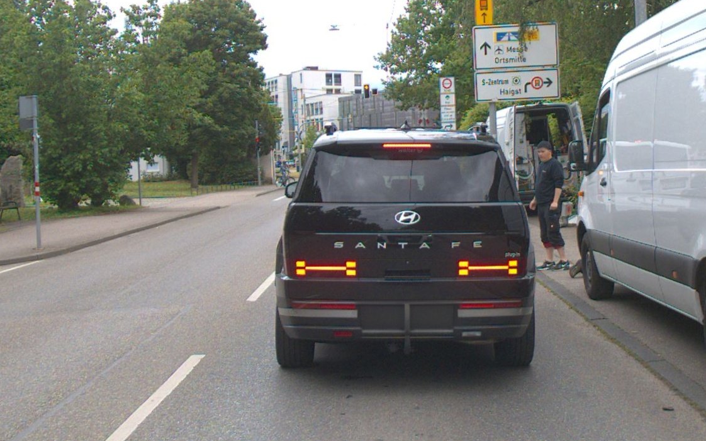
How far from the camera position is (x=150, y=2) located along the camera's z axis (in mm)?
35714

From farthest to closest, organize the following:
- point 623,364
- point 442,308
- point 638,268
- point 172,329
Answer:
point 172,329 > point 638,268 > point 623,364 > point 442,308

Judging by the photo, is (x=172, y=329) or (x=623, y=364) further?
(x=172, y=329)

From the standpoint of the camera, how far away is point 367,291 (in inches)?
264

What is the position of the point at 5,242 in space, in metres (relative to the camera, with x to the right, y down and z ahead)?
(-7.71, 0.45, 23.11)

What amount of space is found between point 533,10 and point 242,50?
3582 cm

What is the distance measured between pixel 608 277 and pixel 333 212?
15.5 feet

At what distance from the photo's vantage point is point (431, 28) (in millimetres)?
61985

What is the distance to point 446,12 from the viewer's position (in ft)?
214

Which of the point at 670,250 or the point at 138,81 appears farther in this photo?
the point at 138,81

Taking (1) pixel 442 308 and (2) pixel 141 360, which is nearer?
(1) pixel 442 308

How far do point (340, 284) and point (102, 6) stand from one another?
2928 centimetres

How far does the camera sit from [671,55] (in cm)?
766

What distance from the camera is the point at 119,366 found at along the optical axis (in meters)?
7.69

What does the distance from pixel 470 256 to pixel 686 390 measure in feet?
5.50

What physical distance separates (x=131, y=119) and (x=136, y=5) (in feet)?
15.5

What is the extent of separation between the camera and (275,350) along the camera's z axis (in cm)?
836

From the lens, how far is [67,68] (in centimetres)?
3321

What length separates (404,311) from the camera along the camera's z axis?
264 inches

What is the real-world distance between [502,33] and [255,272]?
11.8 meters

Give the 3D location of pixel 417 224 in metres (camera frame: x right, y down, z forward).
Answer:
(0.43, 0.02, 6.78)

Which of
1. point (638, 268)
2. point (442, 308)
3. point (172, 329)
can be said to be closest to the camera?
point (442, 308)

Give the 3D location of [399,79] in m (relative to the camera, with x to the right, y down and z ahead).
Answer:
(3.13, -9.08, 68.18)
